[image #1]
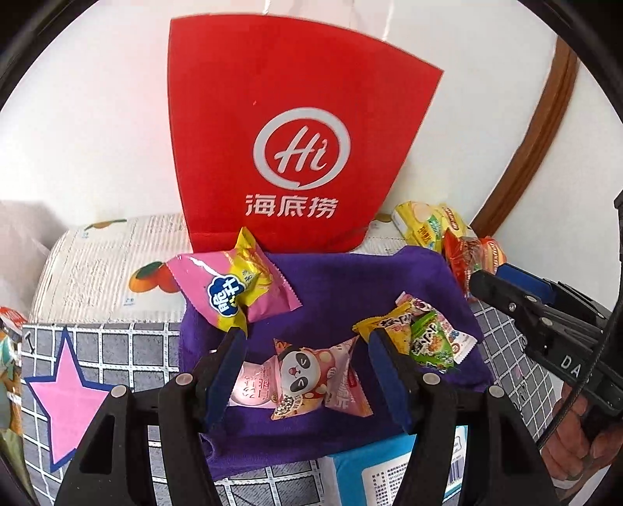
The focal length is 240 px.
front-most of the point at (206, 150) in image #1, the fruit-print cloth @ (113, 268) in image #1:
the point at (206, 150) in image #1
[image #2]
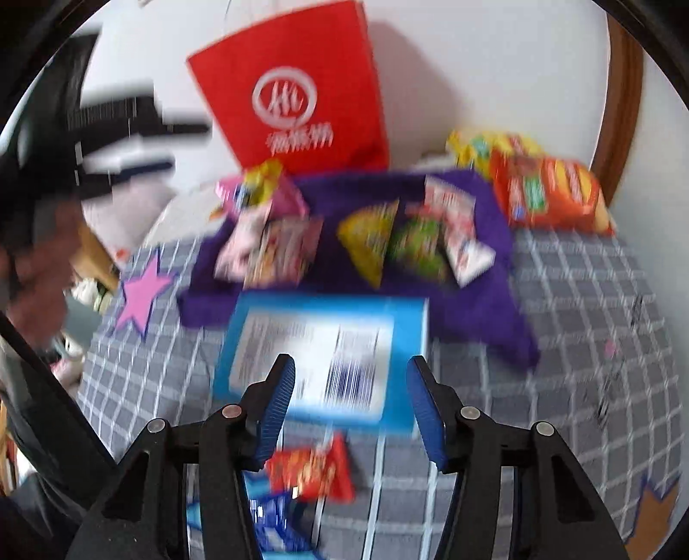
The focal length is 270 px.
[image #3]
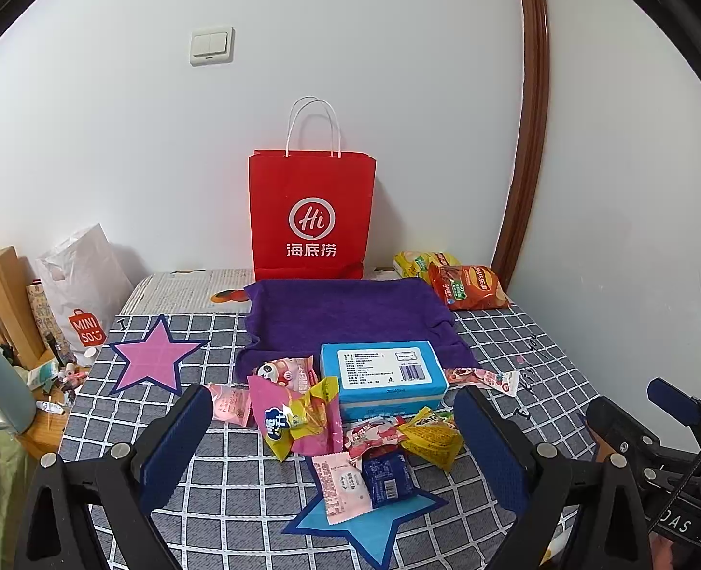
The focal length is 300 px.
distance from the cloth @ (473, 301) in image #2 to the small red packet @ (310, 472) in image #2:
193mm
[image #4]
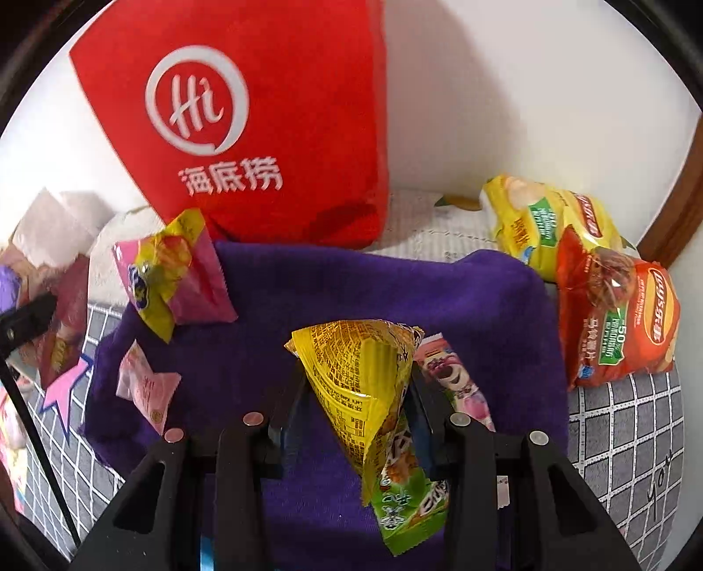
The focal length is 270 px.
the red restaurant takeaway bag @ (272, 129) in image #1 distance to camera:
166mm
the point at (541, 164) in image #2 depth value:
236mm
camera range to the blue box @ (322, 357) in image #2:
172mm
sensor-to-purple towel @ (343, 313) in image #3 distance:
546mm
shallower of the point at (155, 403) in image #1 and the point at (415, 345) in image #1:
the point at (155, 403) in image #1
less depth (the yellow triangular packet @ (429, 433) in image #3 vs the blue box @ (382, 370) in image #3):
the yellow triangular packet
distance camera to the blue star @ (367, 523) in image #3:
230mm
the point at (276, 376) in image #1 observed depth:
190mm
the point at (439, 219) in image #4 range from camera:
256mm
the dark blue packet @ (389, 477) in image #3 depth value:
266mm
